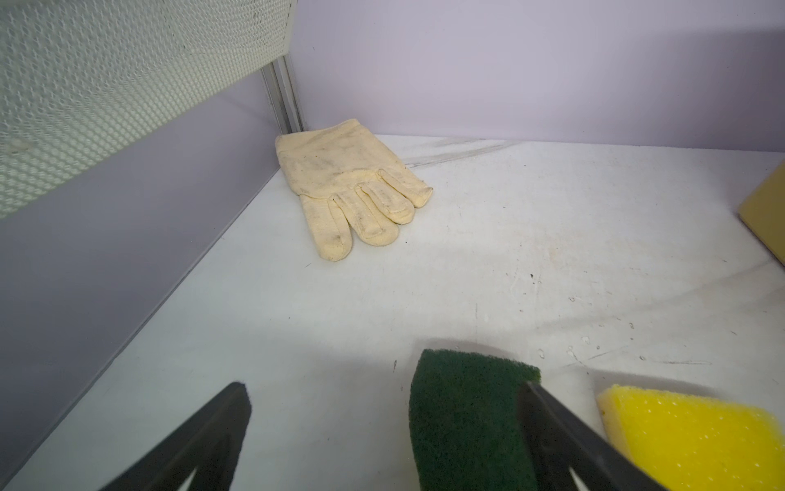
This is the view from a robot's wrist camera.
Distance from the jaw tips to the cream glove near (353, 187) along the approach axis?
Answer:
244 mm
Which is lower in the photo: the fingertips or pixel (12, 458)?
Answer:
pixel (12, 458)
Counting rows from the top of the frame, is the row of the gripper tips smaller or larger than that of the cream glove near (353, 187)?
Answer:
larger
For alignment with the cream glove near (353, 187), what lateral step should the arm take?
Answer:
37 mm left
